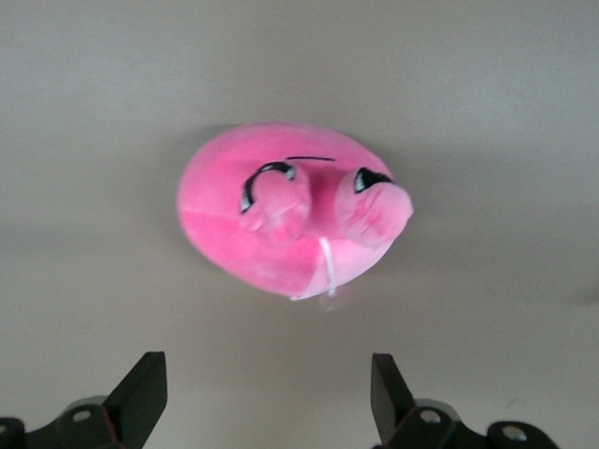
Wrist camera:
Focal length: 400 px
Q1. Camera distance of the spot at 194,368? Use centimetres.
A1. 45.7

Q2. Is it the spot at 222,101 or the spot at 302,211 that's farther from the camera?
A2. spot at 222,101

Q3. Who is nearer to the camera, the spot at 204,9 or the spot at 488,233?
A3. spot at 204,9

Q4. I want to know how far the spot at 294,48 is from the camera. Use centimetres.
A4. 38.1

